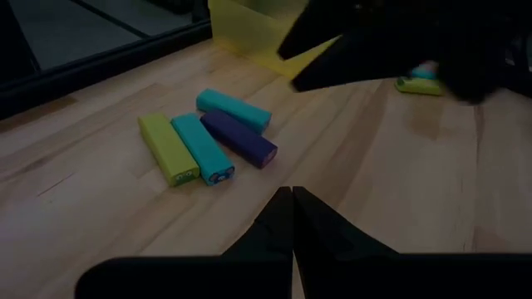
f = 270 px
Measure the lime green block seen at (179, 169) to the cyan block seen at (253, 116), straight line. (Unit: inches) Leave out the unit. 3.7
Could a parallel gripper set to 0.5 inches close around the lime green block seen at (179, 169)? Return a boolean. false
Is the purple block seen at (233, 134)'s width under 1.4 inches? Return a boolean. true
Check which of the lime green block seen at (179, 169) and the cyan block seen at (253, 116) is farther from the camera. cyan block
